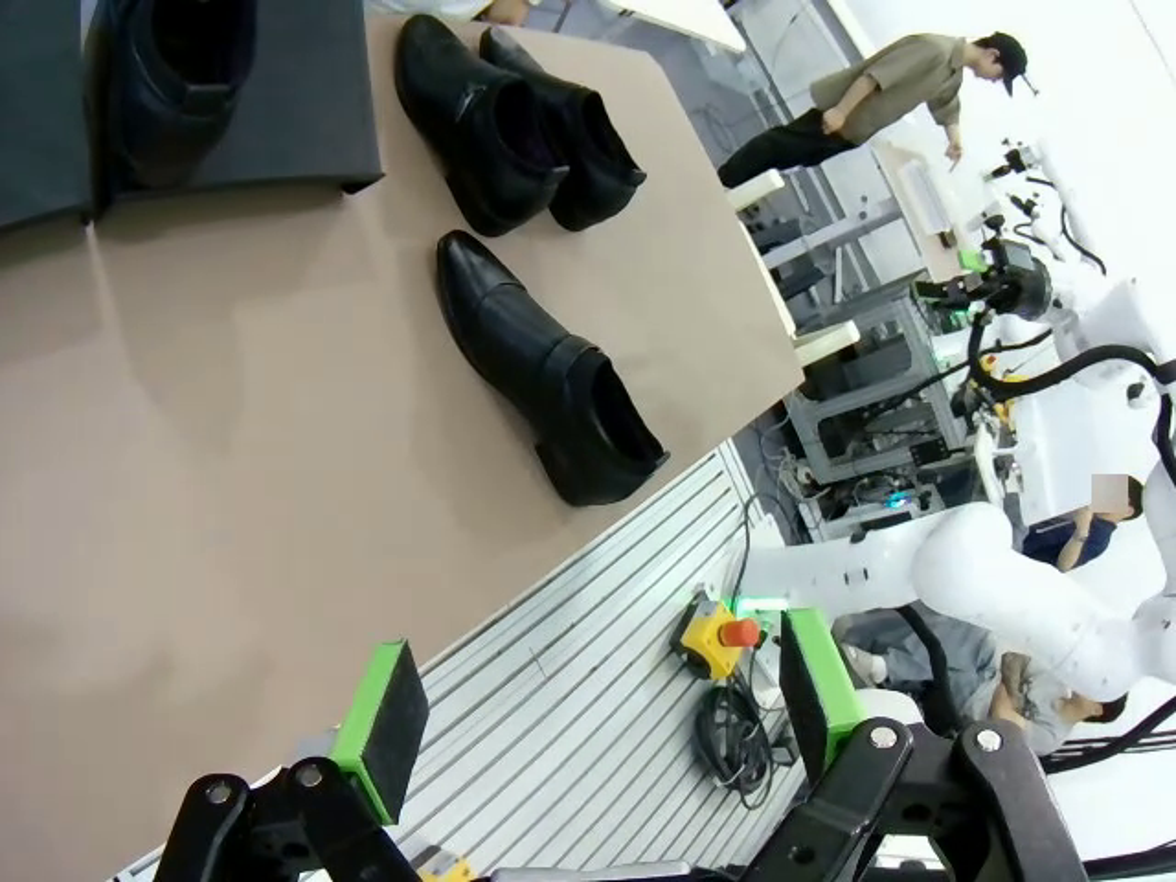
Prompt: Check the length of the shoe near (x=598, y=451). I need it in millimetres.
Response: 271 mm.

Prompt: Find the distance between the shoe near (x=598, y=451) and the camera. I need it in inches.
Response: 21.1 in.

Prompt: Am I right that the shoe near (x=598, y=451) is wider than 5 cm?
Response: Yes.

